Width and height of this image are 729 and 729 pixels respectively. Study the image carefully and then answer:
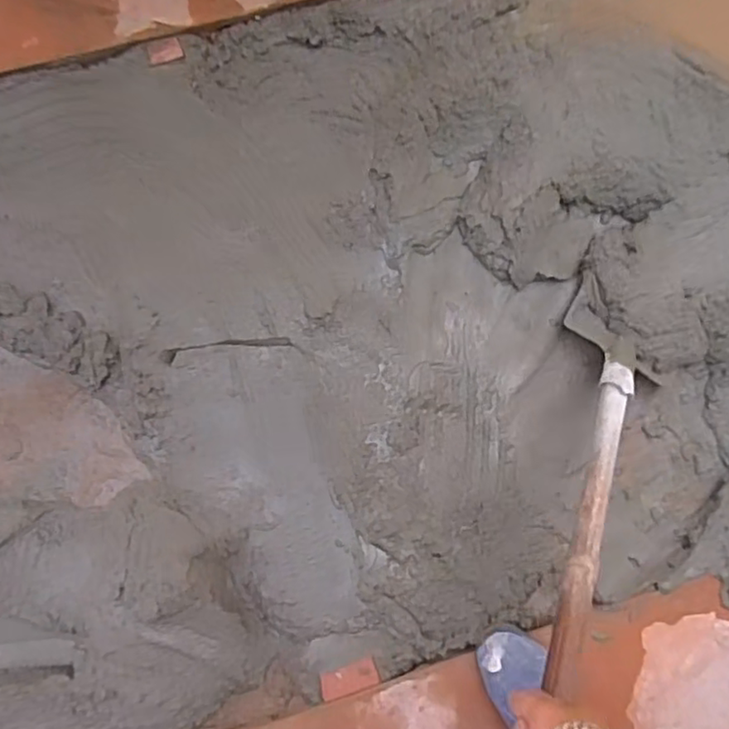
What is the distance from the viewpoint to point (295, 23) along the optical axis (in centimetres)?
104.3

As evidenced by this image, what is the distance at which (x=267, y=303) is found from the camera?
3.136 feet

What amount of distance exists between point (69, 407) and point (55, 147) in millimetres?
421

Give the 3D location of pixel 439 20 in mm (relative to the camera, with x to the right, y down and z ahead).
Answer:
(126, -577, 1048)

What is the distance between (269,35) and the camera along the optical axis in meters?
1.037

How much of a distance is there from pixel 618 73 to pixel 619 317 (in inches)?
16.40

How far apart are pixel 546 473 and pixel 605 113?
22.69 inches

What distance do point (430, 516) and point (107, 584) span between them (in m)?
0.463

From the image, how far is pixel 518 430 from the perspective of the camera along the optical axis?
3.136 feet

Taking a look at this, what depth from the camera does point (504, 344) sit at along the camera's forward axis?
977 millimetres

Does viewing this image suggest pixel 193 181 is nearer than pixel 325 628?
No

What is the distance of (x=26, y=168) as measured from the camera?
99.1 centimetres

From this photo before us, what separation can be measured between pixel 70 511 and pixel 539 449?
0.702m

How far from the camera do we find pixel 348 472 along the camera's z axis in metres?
0.916

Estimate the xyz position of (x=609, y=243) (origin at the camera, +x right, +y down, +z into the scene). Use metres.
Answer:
(0.385, -0.190, 0.984)

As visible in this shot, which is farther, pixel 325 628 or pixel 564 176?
pixel 564 176

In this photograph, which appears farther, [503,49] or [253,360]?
[503,49]

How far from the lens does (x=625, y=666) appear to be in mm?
884

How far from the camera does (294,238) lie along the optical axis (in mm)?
978

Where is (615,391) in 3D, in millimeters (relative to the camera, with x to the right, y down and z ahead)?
(338, 36, 843)

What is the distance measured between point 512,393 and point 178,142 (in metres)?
0.663
